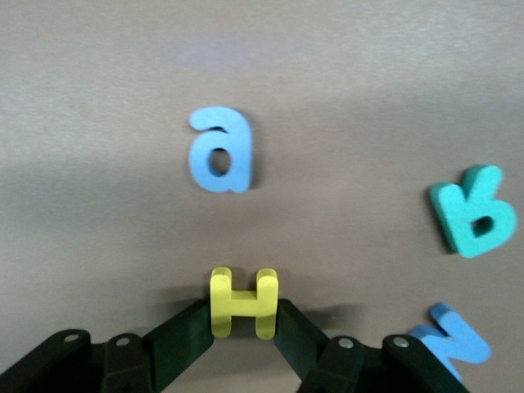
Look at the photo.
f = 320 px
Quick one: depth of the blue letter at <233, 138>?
121 millimeters
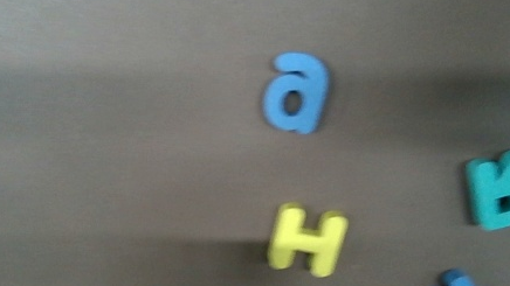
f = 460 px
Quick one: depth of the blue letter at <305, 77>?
193 millimeters
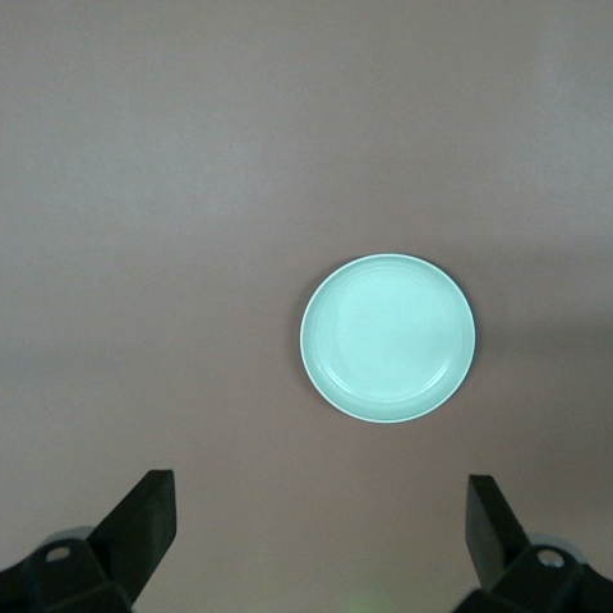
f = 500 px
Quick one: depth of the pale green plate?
583 millimeters
